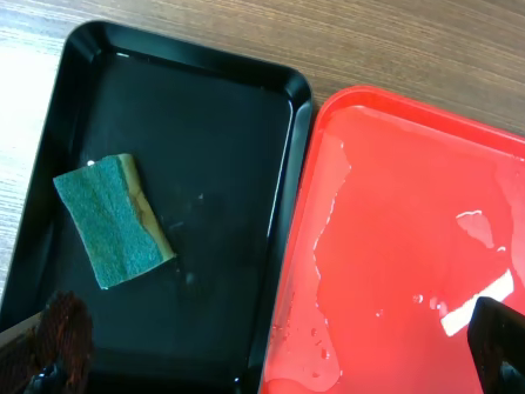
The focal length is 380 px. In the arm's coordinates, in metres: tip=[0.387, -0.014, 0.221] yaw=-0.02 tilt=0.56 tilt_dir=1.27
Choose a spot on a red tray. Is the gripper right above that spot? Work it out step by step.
Red tray: pixel (468, 253)
Going straight down, the gripper lands at: (232, 244)
Error right in the image: about 0.222 m
Error up in the image: about -0.011 m
Image right, in the arm's axes = (cos(yaw), sin(yaw)) = (cos(-0.02), sin(-0.02)) = (1.000, -0.020)
Image up, in the arm's axes = (-sin(yaw), cos(yaw)) = (0.020, 1.000)
Move = error right * image right + error up * image up = 0.222 * (1.000, -0.020) + (-0.011) * (0.020, 1.000) = (0.222, -0.015) m
New position = tip + move = (0.387, -0.014) + (0.222, -0.015) = (0.609, -0.029) m
Length of the move = sqrt(0.222^2 + (-0.015)^2) = 0.223 m
Lined up (within 0.02 m)? 0.223 >= 0.02, so no
